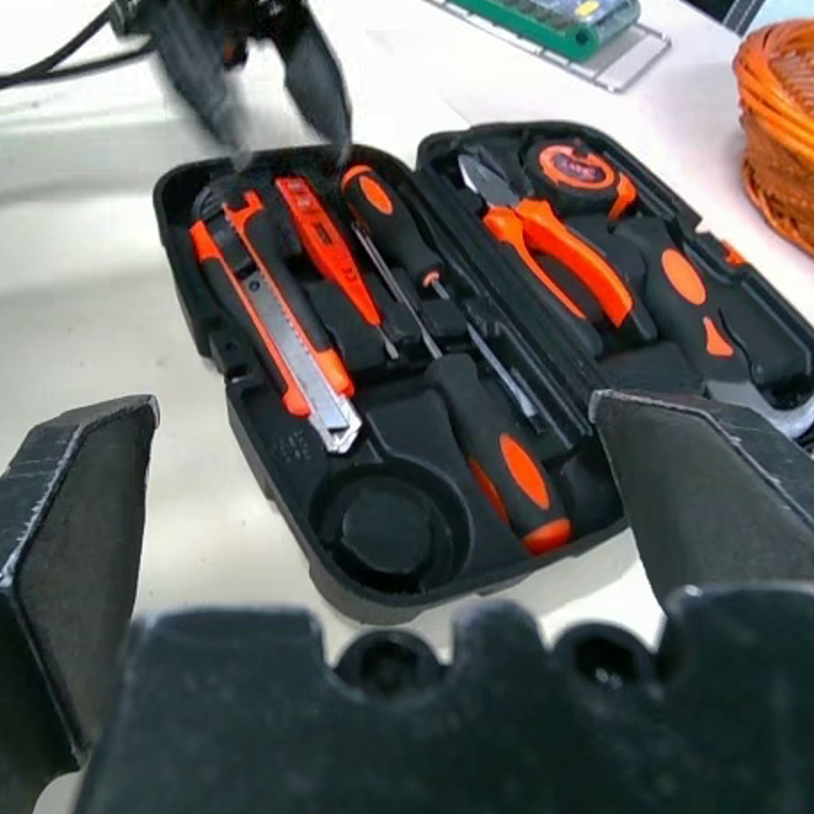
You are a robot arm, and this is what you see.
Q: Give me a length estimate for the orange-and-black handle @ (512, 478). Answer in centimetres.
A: 9.0 cm
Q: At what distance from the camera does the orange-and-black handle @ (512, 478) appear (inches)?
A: 10.4 in
